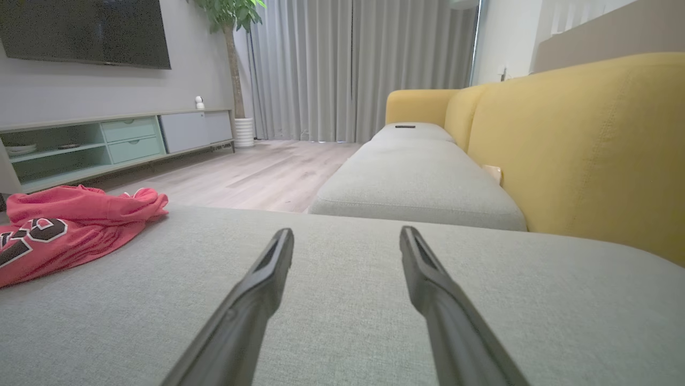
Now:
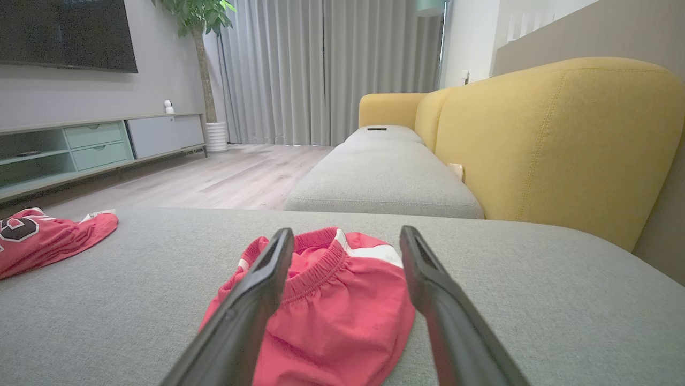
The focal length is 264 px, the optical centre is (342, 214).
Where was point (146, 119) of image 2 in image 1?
[178, 114]
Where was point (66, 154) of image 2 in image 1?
[103, 148]
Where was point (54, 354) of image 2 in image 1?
[74, 370]
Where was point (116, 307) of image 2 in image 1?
[139, 320]
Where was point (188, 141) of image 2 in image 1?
[217, 136]
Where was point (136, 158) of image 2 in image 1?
[167, 153]
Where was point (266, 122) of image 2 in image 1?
[292, 118]
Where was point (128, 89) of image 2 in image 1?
[161, 85]
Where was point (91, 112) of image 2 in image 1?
[127, 107]
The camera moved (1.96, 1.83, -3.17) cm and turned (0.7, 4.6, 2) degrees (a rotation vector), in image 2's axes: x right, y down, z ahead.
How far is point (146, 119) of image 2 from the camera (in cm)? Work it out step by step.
Match in image 1: (178, 114)
Lens distortion: small
Corrected for the turn = (178, 114) rotated by (-0.7, -4.6, -2) degrees = (144, 119)
Parallax in x = 144 - 146 = -2 px, too small to triangulate
Depth: about 223.9 cm
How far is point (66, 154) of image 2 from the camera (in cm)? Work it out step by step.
Match in image 1: (103, 148)
Lens distortion: too large to triangulate
Depth: about 169.1 cm
